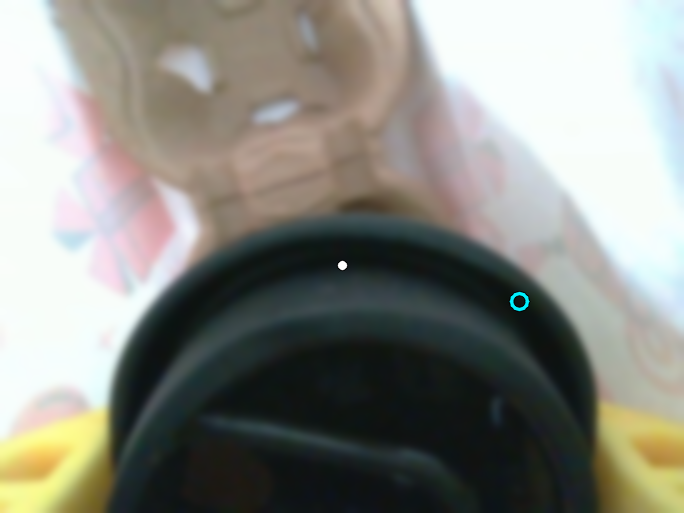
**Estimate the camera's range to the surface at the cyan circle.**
About 0.065 metres.

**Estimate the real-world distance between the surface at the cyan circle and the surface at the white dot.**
About 0.028 metres.

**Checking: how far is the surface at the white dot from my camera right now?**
About 0.064 metres.

